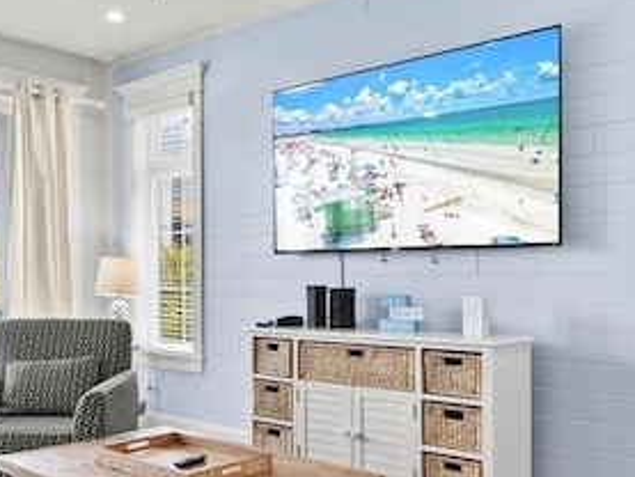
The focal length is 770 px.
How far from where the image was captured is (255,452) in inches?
102

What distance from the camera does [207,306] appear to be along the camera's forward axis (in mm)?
4906

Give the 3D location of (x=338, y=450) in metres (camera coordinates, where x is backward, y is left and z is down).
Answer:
(-3.56, -0.09, 0.99)

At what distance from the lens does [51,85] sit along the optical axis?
16.8ft

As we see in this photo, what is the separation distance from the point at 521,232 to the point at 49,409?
2.35 m

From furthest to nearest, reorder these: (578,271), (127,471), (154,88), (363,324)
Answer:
1. (154,88)
2. (363,324)
3. (578,271)
4. (127,471)

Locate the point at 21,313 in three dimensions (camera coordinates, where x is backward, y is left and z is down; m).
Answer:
(-4.88, 1.96, 0.49)

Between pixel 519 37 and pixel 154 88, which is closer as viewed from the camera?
pixel 519 37

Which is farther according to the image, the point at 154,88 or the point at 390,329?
the point at 154,88

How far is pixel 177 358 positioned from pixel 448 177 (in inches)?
90.4

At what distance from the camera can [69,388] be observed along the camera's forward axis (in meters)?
3.61

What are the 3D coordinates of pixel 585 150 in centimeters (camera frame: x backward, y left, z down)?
(-340, -112, -37)

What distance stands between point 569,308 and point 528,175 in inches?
23.8

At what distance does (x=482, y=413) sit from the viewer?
316 centimetres

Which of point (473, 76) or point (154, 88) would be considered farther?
point (154, 88)

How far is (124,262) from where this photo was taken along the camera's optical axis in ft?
16.3

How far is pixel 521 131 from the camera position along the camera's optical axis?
11.5 ft

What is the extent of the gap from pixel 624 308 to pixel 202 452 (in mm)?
1828

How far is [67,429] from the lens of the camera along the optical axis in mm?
3256

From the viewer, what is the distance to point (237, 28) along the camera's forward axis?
4763 mm

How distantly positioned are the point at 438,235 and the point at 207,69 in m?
2.03

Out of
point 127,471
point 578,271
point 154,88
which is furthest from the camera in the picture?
point 154,88

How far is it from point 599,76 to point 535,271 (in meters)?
0.86
